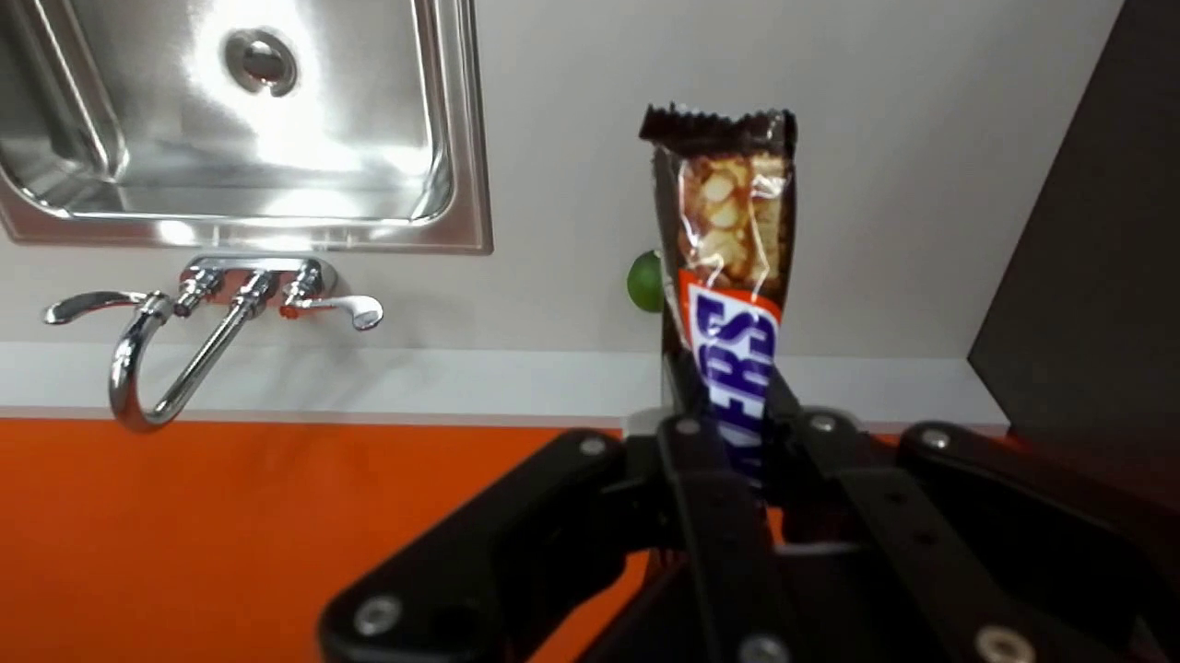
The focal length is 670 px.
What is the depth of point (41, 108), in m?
0.662
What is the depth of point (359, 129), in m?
0.711
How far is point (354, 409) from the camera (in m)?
0.681
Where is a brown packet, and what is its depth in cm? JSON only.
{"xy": [726, 254], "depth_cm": 14.1}
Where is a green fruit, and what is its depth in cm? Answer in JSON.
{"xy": [645, 277], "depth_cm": 65.5}
